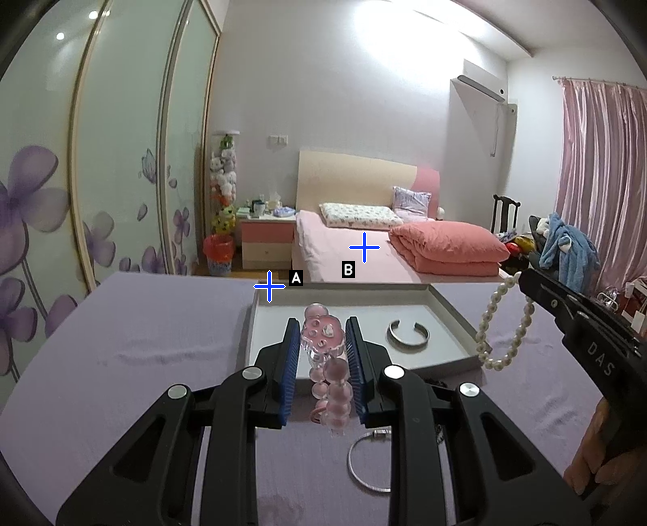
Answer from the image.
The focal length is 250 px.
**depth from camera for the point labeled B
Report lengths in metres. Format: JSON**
{"result_m": 1.574}

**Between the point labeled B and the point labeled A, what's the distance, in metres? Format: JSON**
{"result_m": 1.228}

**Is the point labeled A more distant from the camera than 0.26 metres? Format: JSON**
{"result": true}

